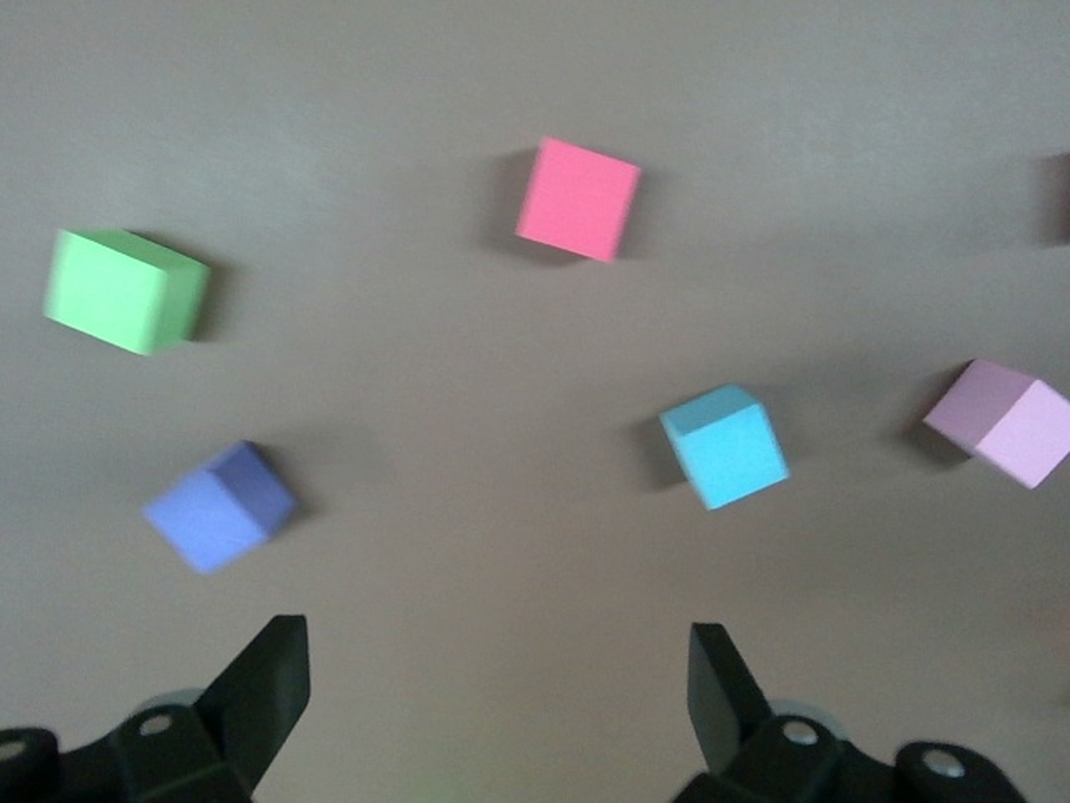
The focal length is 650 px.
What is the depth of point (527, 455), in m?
0.509
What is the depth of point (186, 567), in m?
0.527
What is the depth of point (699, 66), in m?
0.433
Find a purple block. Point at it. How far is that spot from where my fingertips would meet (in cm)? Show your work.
Where the fingertips would meet: pixel (499, 653), depth ≈ 16.4 cm
Purple block: pixel (219, 507), depth ≈ 44.5 cm
Ahead = object depth − fingertip depth = 44.5 − 16.4 = 28.1 cm
Right of the fingertips ≈ -21.1 cm
Down from the fingertips ≈ 0.6 cm
Total distance = √(ahead² + right² + down²) = √(28.1² + (-21.1)² + 0.6²) = 35.1 cm
